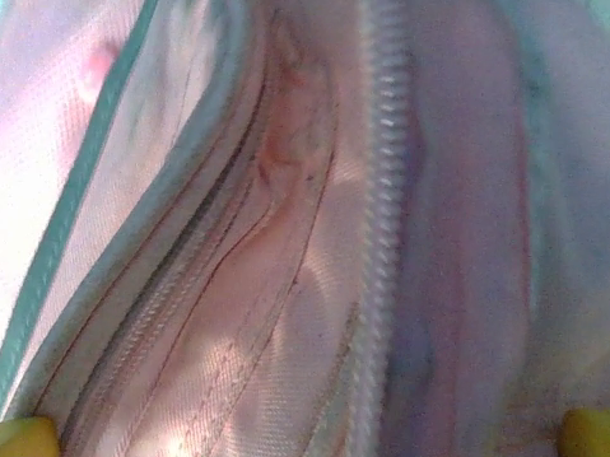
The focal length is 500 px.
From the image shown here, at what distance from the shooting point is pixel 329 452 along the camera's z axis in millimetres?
76

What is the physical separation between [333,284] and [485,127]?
0.120 ft

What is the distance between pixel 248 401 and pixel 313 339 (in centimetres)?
1.6

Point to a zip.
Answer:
(376, 238)

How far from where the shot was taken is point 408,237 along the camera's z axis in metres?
0.078

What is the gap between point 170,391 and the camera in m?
0.091

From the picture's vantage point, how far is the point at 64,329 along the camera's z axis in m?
0.088

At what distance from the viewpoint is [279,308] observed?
86 mm

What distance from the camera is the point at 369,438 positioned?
72 millimetres

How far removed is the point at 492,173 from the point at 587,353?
0.120ft

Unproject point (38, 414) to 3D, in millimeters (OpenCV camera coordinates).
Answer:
(-50, 35, 90)

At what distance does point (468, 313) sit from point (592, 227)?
2.9 centimetres

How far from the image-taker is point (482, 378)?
0.253ft

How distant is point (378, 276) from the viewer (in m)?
0.077

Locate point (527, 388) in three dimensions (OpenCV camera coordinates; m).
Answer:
(0.038, 0.027, 0.083)
